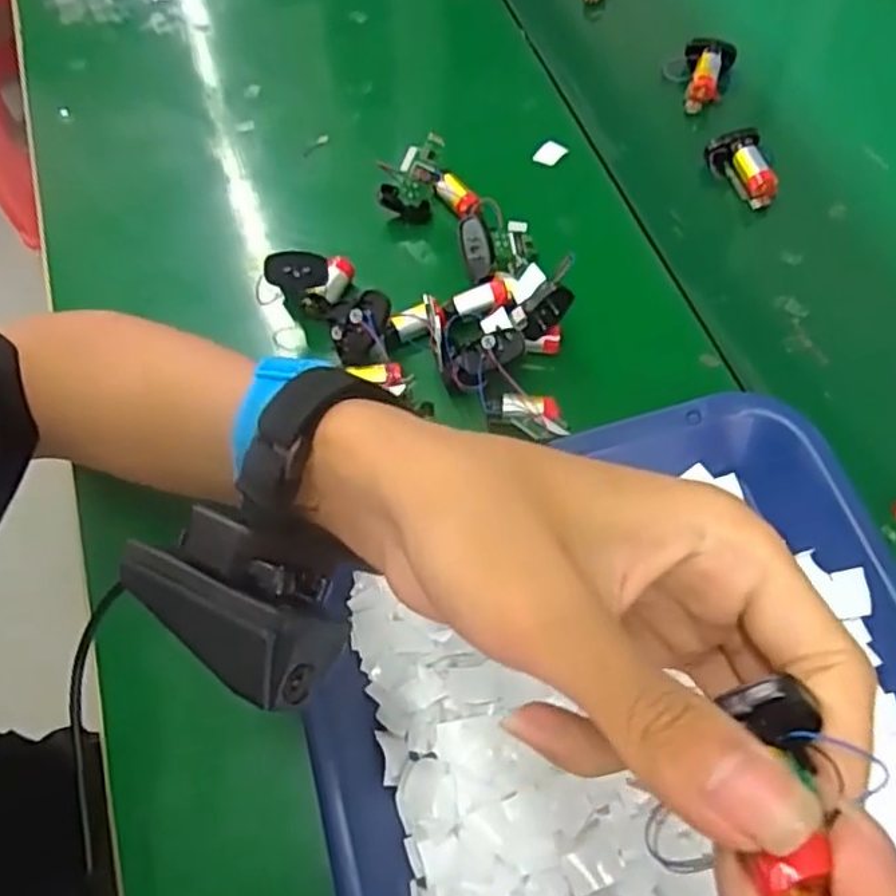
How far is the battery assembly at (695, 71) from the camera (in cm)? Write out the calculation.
Opposite edges: (736, 48), (683, 111)
True span ≈ 5.4 cm
Apparent span = sqrt((736 - 683)^2 + (111 - 48)^2) = 82 px
Focal length ≈ 770 px
Depth = focal length * true span / apparent span = 770 * 5.4 / 82 = 50.7 cm
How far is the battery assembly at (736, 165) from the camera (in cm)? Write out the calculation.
Opposite edges: (726, 133), (760, 211)
True span ≈ 5.2 cm
Apparent span = sqrt((760 - 726)^2 + (211 - 133)^2) = 85 px
Depth = focal length * true span / apparent span = 770 * 5.2 / 85 = 47.1 cm
